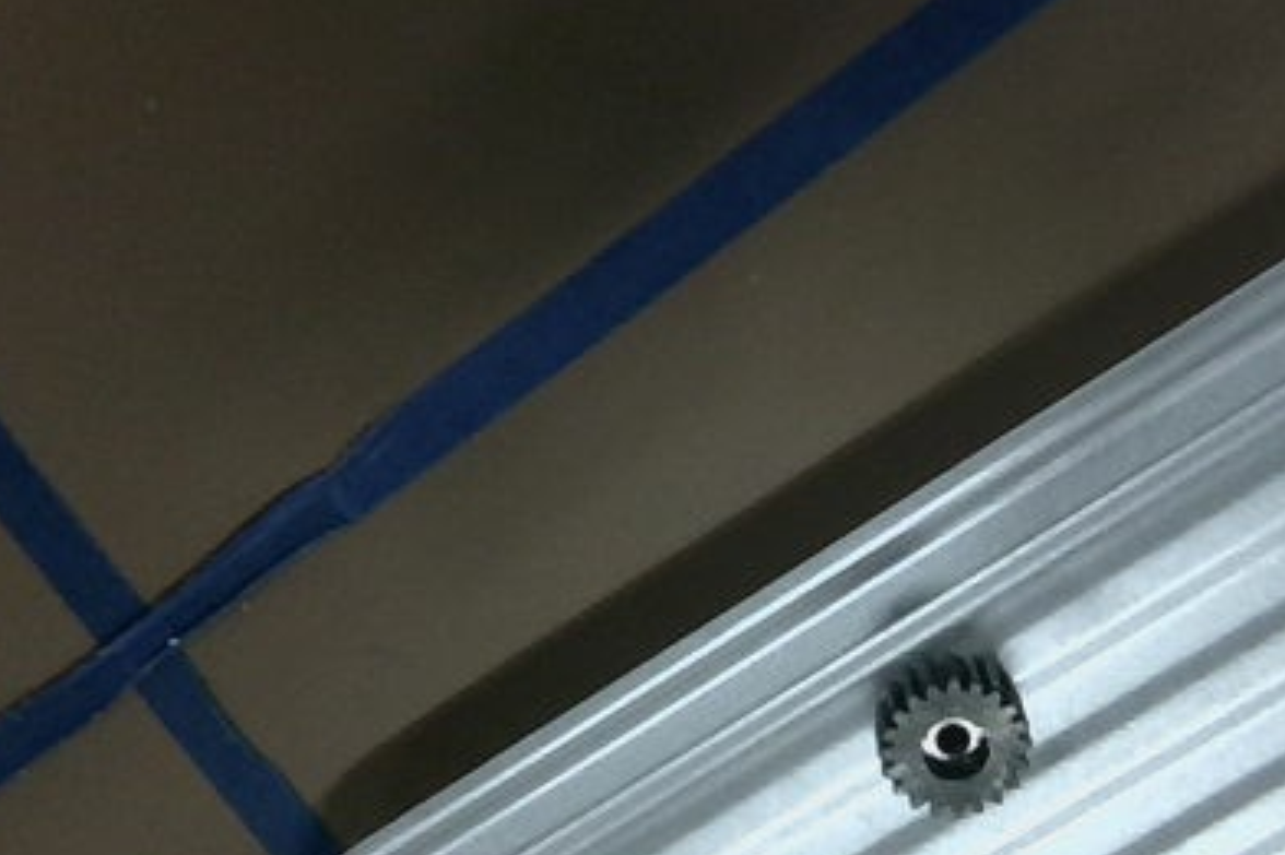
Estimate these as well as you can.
how wide the gear is, in millimetres?
21 millimeters

From the camera, how far is the gear, in millimetres?
216 millimeters

